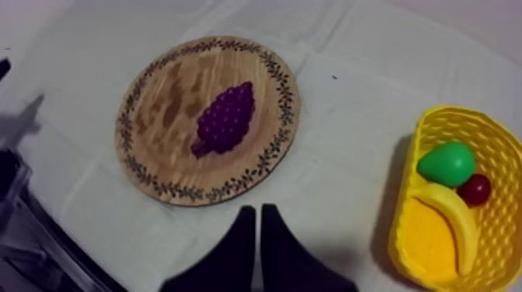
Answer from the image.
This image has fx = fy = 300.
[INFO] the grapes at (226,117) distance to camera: 40.4 centimetres
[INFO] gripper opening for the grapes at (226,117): 6.3 centimetres
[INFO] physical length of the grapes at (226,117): 12.3 centimetres
